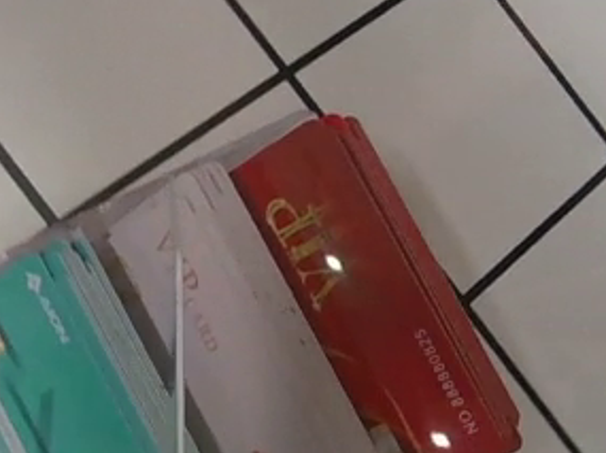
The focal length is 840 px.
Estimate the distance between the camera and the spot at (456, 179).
Around 31.5 centimeters
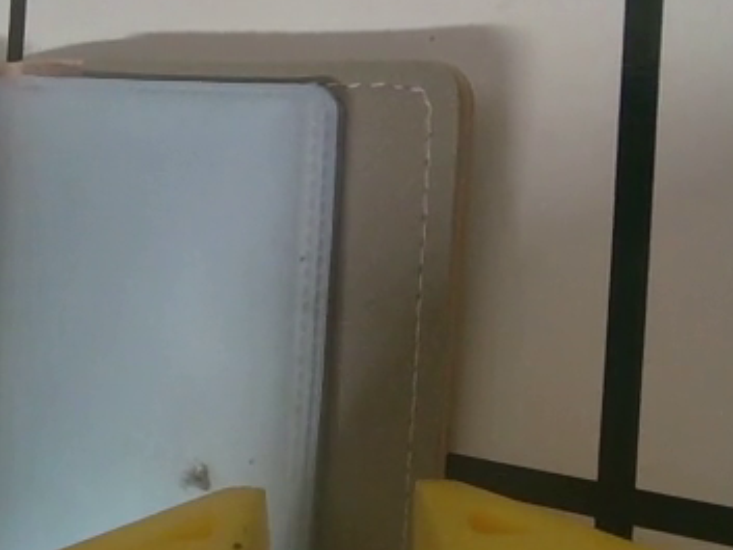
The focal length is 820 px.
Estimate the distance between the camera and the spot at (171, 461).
Around 10.7 centimeters
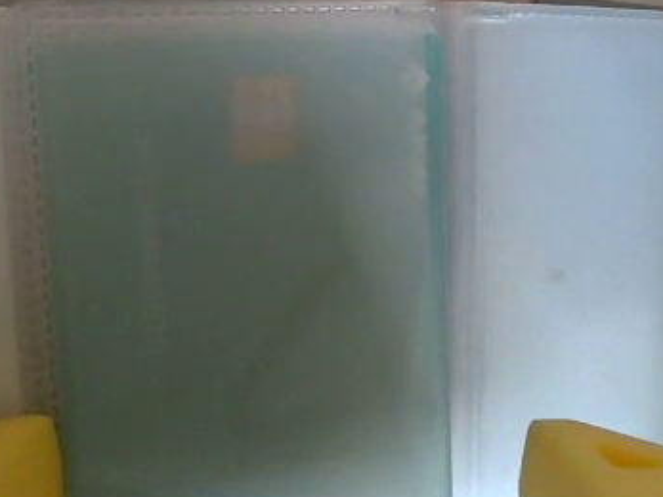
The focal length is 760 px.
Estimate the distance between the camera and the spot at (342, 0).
Around 10.2 centimeters
